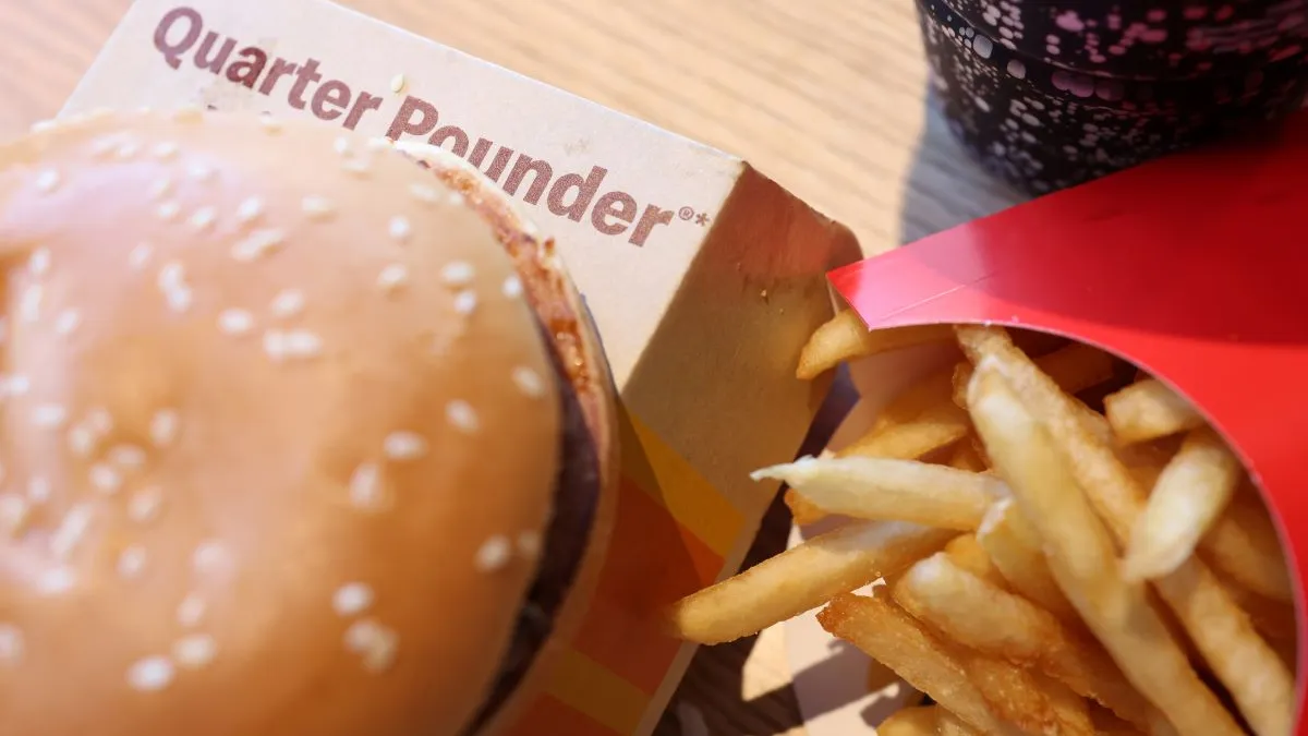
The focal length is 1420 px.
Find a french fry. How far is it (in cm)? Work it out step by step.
Location: (802, 580)
Opposite edges: (674, 627), (956, 533)
Apparent size = √((956 − 674)² + (627 − 533)²) = 297 px
True size ≈ 4.5 cm
Depth = focal length × true size ÷ apparent size = 1420 × 4.5 ÷ 297 = 21.5 cm
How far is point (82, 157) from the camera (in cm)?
20.4
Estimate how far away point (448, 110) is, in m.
0.26
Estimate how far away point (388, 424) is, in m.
0.18
